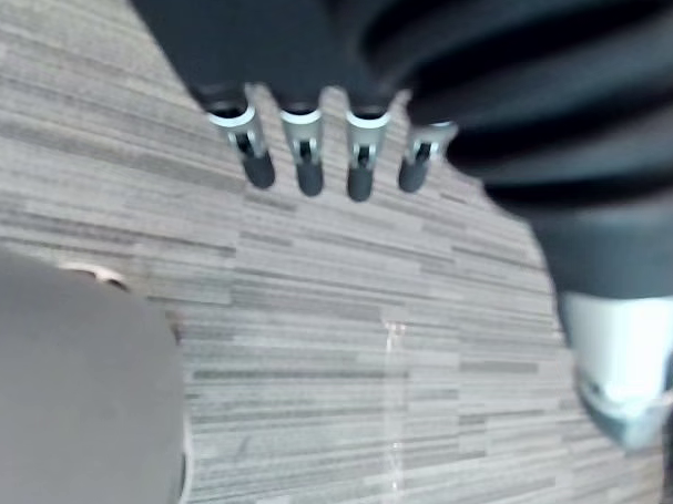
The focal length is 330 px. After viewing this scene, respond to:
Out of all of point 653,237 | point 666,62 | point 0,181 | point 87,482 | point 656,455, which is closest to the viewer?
point 666,62

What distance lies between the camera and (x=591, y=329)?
0.570 ft

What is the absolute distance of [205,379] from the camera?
1.868 ft

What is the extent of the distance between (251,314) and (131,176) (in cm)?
31.3

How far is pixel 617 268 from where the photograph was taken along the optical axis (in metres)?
0.14

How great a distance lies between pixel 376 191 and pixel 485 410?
593 millimetres

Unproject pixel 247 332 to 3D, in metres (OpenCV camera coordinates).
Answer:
(-0.162, 0.148, 0.614)

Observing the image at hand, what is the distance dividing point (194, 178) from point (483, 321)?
746 millimetres

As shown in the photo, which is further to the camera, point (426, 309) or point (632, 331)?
point (426, 309)

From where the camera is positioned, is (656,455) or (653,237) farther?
(656,455)

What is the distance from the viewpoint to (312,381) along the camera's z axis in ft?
2.09

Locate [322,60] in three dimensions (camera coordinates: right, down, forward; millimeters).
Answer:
(-6, -79, 143)

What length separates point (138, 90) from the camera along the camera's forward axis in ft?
2.12

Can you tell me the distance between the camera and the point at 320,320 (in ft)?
2.21

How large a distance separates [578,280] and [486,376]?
2.484 feet

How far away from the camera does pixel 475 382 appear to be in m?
0.79

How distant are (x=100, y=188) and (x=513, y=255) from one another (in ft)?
3.24

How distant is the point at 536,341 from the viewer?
903 mm

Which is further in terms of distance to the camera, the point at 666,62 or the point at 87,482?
the point at 87,482

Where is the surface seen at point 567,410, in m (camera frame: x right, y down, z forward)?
(0.641, 0.441, 0.885)

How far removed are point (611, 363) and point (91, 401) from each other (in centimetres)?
33.4

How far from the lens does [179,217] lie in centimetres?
61.5

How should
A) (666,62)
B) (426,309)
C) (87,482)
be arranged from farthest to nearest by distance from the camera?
1. (426,309)
2. (87,482)
3. (666,62)
